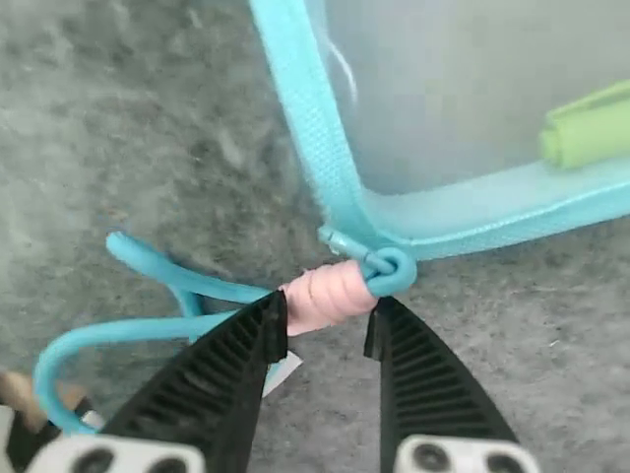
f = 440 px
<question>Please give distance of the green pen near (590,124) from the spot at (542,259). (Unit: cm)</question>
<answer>4.0 cm</answer>
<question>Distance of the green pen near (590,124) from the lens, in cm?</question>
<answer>11.8 cm</answer>
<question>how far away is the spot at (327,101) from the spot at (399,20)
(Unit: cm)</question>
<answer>2.7 cm</answer>
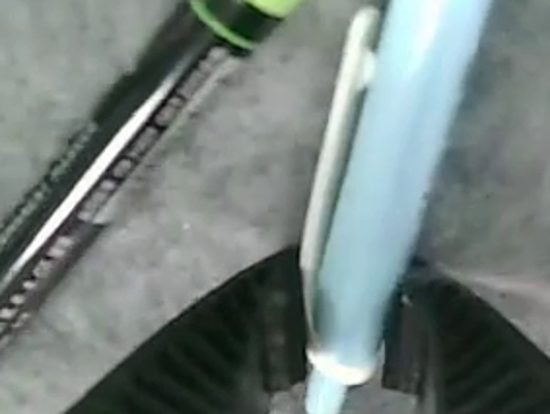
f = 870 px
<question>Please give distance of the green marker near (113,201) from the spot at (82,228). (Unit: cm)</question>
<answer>0.5 cm</answer>
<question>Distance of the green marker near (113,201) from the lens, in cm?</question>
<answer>11.6 cm</answer>
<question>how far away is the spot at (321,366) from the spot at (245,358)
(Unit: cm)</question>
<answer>1.4 cm</answer>
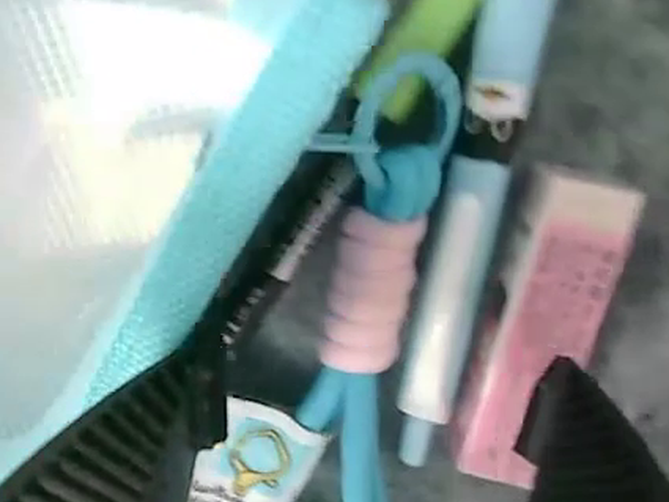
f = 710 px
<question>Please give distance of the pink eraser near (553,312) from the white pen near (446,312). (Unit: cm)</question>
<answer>1.9 cm</answer>
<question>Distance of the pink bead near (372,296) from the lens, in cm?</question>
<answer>13.3 cm</answer>
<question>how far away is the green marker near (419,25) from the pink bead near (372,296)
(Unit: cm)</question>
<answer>4.9 cm</answer>
